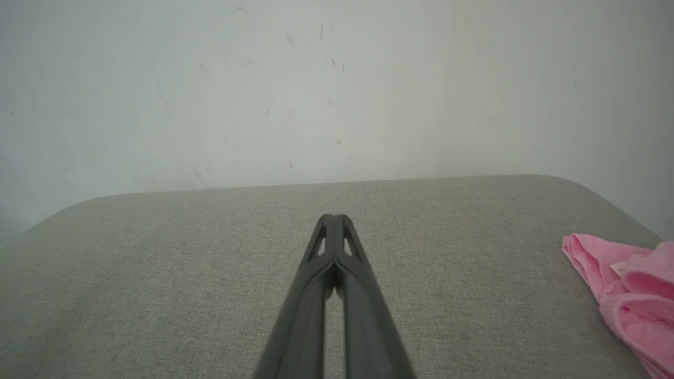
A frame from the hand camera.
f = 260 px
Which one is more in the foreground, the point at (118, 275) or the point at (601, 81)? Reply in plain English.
The point at (118, 275), I think.
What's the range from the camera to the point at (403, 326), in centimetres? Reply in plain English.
The point at (403, 326) sits about 22.0 cm away.
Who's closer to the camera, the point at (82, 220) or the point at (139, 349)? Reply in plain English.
The point at (139, 349).
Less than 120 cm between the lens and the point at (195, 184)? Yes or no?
Yes
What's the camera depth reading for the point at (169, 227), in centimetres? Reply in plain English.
It's roughly 39.1 cm from the lens.
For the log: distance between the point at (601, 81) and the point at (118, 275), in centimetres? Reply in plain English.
Roughly 82.8 cm.
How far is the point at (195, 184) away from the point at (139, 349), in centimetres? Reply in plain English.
I get 54.5 cm.
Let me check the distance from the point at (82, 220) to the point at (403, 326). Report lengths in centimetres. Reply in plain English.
Looks like 59.0 cm.
